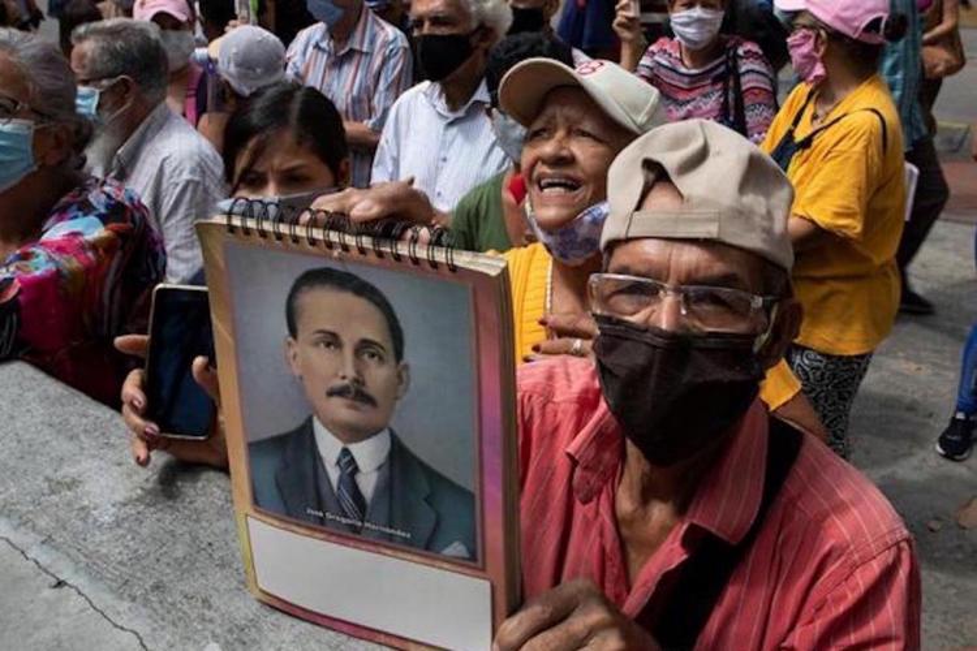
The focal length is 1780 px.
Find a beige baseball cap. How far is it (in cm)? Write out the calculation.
Pixel: (705, 189)
Edges: (607, 173), (790, 208)
Size in the image = sqrt((790 - 607)**2 + (208 - 173)**2) = 186 px
Physical size ~ 17.2 cm
Depth = focal length * physical size / size in the image = 1780 * 17.2 / 186 = 164.6 cm
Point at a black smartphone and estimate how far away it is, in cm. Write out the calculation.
Pixel: (176, 361)
Edges: (179, 285), (179, 438)
Size in the image = 438 - 285 = 153 px
Physical size ~ 16.2 cm
Depth = focal length * physical size / size in the image = 1780 * 16.2 / 153 = 188.5 cm
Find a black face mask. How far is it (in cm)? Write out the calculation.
Pixel: (675, 386)
Edges: (598, 370), (752, 400)
Size in the image = sqrt((752 - 598)**2 + (400 - 370)**2) = 157 px
Physical size ~ 14.4 cm
Depth = focal length * physical size / size in the image = 1780 * 14.4 / 157 = 163.3 cm
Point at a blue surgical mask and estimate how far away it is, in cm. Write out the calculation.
Pixel: (573, 235)
Edges: (541, 241), (603, 227)
Size in the image = sqrt((603 - 541)**2 + (241 - 227)**2) = 64 px
Physical size ~ 8.0 cm
Depth = focal length * physical size / size in the image = 1780 * 8.0 / 64 = 222.5 cm
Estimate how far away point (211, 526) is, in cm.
179.8
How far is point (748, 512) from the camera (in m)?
1.620
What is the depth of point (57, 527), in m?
1.823
